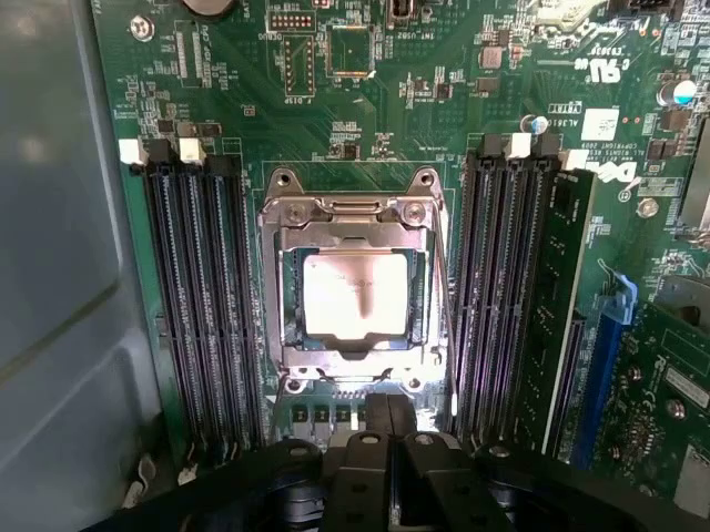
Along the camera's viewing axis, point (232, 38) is 15 centimetres out.
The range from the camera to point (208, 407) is 21 centimetres.
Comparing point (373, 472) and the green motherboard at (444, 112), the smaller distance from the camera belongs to point (373, 472).
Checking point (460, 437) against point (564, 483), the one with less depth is point (564, 483).
